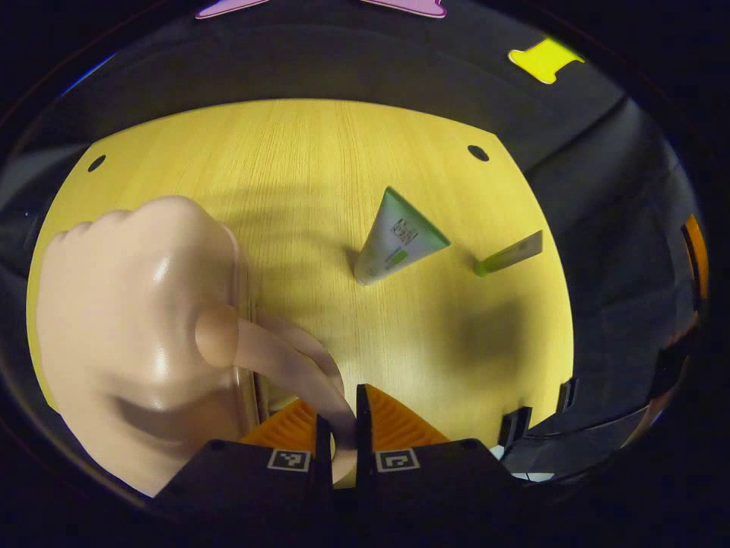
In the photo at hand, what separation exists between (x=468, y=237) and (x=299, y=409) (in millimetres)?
345

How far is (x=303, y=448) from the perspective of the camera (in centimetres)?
6.9

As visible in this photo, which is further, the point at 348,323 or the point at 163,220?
the point at 348,323

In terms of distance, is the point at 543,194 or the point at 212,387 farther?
the point at 543,194

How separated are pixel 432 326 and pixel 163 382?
287 millimetres

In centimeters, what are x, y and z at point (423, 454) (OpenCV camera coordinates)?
(2.3, 7.2, 6.2)

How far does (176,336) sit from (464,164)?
51.3 cm

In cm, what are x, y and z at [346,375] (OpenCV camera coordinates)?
(-1.9, 13.1, 25.5)

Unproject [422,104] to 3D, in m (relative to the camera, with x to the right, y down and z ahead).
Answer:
(0.135, -0.418, 0.399)

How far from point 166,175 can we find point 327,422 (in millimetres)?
445

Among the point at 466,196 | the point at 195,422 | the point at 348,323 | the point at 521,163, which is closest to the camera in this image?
the point at 195,422

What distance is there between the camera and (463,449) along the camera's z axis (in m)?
0.06

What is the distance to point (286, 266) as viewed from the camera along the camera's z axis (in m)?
0.28

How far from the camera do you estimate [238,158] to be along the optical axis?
304 mm

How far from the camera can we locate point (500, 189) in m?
0.41

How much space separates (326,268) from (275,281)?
6.3cm

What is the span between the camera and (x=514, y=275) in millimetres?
350

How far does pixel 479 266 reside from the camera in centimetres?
32.7

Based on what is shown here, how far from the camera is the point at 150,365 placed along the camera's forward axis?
69 millimetres

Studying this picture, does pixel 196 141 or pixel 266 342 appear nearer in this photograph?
pixel 266 342

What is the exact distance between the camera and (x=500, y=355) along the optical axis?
0.31 m

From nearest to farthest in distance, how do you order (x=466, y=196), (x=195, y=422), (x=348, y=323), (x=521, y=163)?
(x=195, y=422)
(x=348, y=323)
(x=466, y=196)
(x=521, y=163)

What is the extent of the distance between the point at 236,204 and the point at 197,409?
11.51 inches
